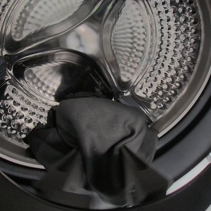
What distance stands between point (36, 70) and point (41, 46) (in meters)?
0.069

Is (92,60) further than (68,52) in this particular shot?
Yes

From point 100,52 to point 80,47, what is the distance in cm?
5.3

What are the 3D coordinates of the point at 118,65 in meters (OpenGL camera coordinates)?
(0.040, 0.120, -0.225)

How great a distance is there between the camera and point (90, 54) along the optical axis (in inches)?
7.30

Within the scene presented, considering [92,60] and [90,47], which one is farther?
[92,60]

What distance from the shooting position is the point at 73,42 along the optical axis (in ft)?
0.494

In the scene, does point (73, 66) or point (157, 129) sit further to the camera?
point (73, 66)

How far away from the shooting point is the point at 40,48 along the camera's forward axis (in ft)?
0.443

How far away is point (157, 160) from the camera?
0.098 meters

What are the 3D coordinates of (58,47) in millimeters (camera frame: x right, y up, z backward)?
(-113, 143, -149)

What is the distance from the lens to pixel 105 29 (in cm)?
14.5

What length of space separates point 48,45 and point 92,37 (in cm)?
11.4

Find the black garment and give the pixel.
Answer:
(97,131)

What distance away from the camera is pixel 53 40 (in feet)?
0.433

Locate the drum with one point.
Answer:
(143, 45)

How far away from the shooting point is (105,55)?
0.194 meters

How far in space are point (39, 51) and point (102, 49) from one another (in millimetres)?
164

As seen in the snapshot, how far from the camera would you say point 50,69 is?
178mm
